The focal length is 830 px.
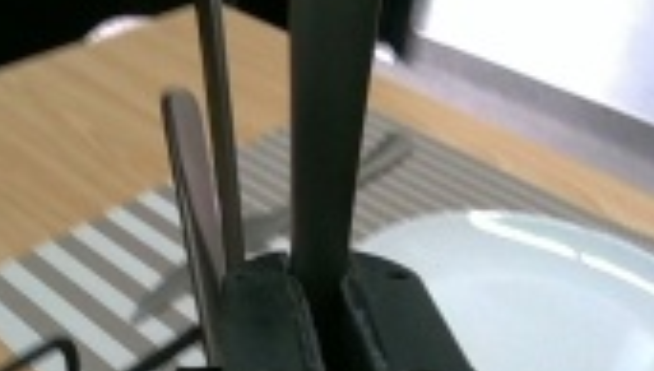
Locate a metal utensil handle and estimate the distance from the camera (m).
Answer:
(334,28), 0.075 m

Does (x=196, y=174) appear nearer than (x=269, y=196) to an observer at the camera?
Yes

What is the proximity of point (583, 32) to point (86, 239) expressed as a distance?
5.145ft

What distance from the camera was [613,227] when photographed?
0.478 meters

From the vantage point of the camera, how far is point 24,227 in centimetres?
41.5

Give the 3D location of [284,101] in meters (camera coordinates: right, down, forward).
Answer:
(-0.029, -0.055, 0.560)

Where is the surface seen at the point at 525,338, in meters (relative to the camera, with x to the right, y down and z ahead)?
(0.090, 0.071, 0.385)

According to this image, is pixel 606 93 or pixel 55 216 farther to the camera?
pixel 606 93

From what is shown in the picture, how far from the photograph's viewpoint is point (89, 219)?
42.6 centimetres

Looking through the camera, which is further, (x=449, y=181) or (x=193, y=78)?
(x=193, y=78)

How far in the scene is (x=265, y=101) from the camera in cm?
55.7

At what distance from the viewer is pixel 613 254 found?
426 millimetres

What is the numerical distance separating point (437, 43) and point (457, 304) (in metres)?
1.691

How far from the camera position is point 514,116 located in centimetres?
190.4

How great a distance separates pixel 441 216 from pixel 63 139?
22.7 centimetres

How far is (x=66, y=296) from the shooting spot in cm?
37.5

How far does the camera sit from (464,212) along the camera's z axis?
1.439 feet
